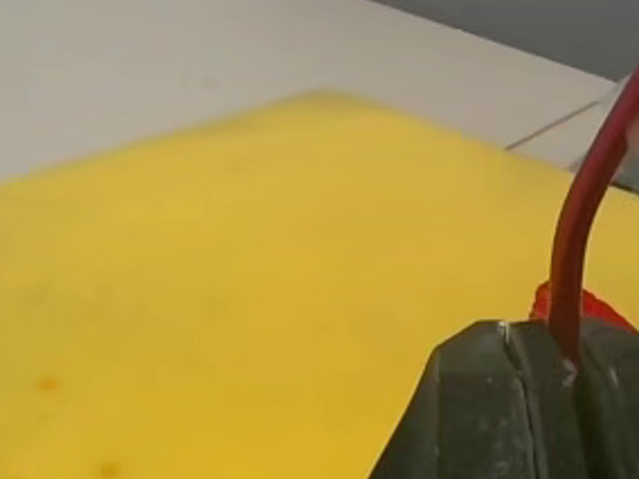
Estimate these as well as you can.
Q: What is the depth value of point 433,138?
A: In this image, the depth of point 433,138 is roughly 498 mm.
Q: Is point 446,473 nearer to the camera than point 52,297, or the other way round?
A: For point 52,297 versus point 446,473, closer to the camera is point 446,473.
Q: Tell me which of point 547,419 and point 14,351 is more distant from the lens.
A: In terms of distance to the camera, between point 547,419 and point 14,351 the larger belongs to point 14,351.
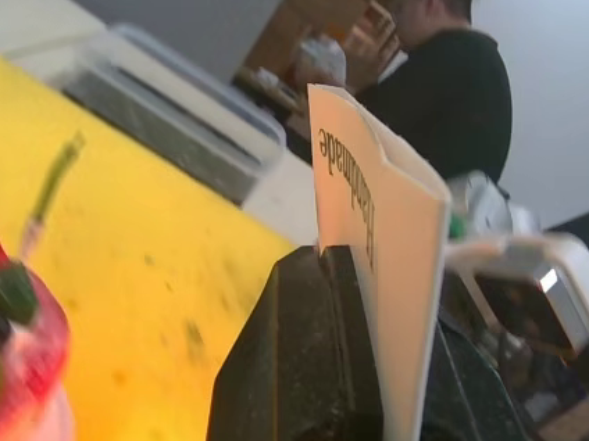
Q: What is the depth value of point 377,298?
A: In this image, the depth of point 377,298 is roughly 63 mm.
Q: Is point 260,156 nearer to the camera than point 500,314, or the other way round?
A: For point 500,314 versus point 260,156, closer to the camera is point 500,314.
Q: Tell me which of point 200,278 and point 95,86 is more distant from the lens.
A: In terms of distance to the camera, between point 200,278 and point 95,86 the larger belongs to point 95,86.
